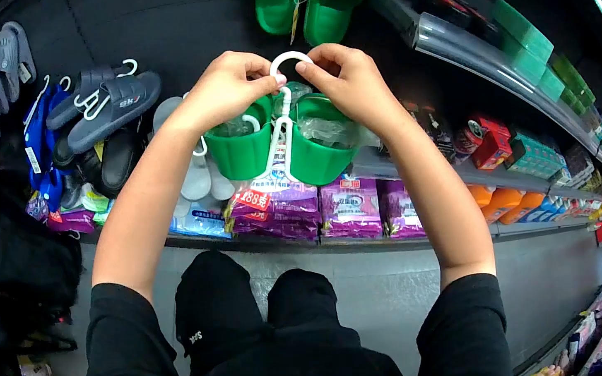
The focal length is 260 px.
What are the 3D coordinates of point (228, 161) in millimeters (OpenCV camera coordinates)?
(-99, -37, 341)

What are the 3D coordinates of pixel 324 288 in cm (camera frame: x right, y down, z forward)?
(7.3, 29.3, 70.7)

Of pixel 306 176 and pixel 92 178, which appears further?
pixel 92 178

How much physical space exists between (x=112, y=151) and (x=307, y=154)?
510 millimetres

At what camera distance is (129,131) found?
1.708ft

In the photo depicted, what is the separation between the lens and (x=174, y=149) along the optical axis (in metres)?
0.218

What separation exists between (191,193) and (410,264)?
2.946 feet

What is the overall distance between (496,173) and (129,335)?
942 mm

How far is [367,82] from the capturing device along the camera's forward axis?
0.776 feet

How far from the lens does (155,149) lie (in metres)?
0.214

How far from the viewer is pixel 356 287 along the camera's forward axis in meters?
0.936

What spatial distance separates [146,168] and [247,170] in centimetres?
16.4

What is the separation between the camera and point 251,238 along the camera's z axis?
805 mm

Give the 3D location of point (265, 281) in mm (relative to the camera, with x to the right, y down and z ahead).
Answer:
(-128, 344, 890)

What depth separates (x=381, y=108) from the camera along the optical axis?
0.786 feet

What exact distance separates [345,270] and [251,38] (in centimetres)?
85.8

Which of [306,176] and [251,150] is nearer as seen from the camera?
[251,150]

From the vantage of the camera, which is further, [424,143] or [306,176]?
[306,176]

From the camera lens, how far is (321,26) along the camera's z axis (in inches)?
16.95

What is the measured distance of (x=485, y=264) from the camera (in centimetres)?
25.2

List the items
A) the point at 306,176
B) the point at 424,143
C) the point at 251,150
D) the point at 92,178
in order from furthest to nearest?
1. the point at 92,178
2. the point at 306,176
3. the point at 251,150
4. the point at 424,143

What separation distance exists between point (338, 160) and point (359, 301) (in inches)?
29.70

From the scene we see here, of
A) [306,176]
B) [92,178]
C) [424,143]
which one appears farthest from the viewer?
[92,178]
